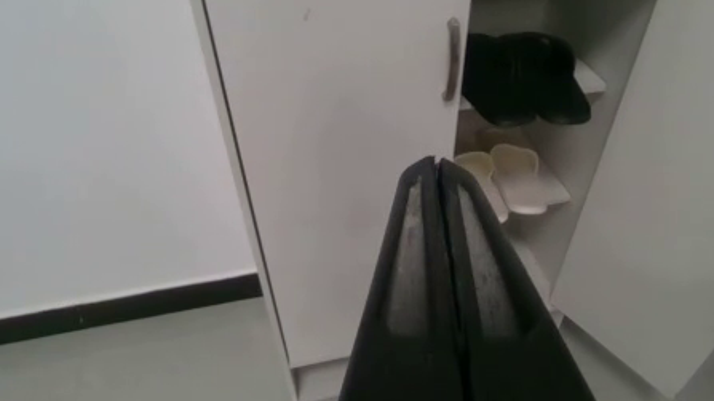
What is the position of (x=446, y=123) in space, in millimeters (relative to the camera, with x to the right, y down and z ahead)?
(114, -97, 656)

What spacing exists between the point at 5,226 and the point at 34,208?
6.8 centimetres

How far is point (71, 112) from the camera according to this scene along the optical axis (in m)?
0.88

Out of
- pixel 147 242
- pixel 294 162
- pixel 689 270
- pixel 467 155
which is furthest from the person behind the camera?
pixel 147 242

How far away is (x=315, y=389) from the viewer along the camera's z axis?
1.08 m

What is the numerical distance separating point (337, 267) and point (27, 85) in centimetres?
55.9

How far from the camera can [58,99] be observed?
0.87 metres

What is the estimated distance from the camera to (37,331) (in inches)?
46.92

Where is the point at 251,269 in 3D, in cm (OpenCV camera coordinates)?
(-23.8, 15.7, 122.0)

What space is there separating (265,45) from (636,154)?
1.805 feet

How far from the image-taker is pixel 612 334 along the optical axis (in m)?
0.93

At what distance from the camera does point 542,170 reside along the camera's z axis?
996 millimetres

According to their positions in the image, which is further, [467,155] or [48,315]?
[48,315]

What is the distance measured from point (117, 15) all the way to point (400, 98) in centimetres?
47.0

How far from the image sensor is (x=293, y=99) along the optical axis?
0.59m

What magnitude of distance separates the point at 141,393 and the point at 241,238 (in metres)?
0.38

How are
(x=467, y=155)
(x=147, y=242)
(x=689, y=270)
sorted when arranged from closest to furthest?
(x=689, y=270) → (x=467, y=155) → (x=147, y=242)

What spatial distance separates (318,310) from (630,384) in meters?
0.73

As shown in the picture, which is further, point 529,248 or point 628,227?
point 529,248

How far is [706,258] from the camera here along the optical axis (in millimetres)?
709

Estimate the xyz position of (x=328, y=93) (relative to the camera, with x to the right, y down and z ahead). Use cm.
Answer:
(-3.1, -12.1, 59.2)

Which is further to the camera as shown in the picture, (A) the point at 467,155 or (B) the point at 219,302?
(B) the point at 219,302

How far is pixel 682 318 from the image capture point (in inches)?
30.85
